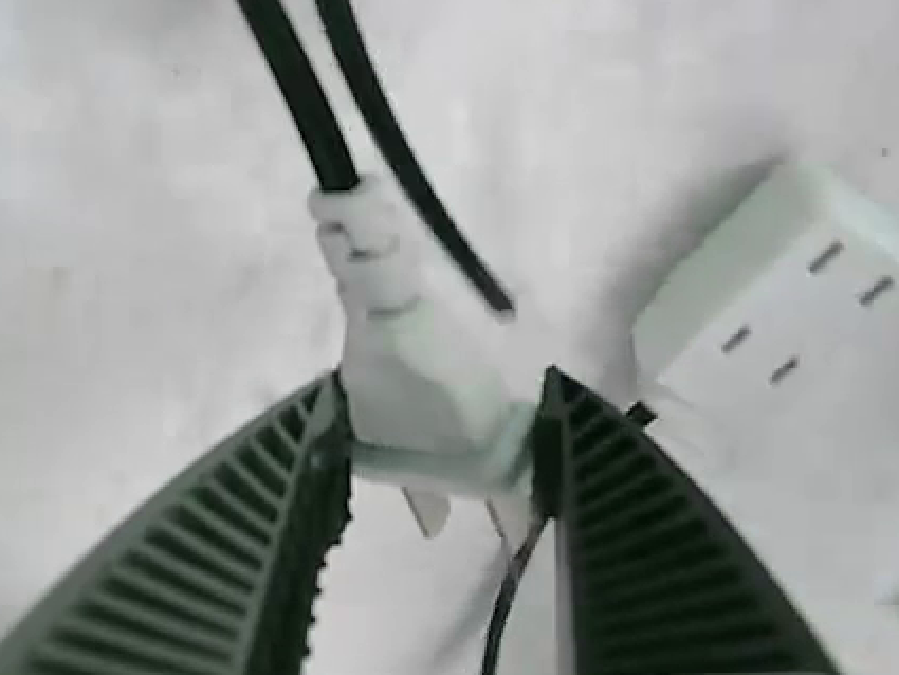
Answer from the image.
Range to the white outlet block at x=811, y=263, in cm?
16.7 cm

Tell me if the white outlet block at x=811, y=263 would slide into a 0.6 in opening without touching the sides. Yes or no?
no

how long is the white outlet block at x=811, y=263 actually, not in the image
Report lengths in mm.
49 mm

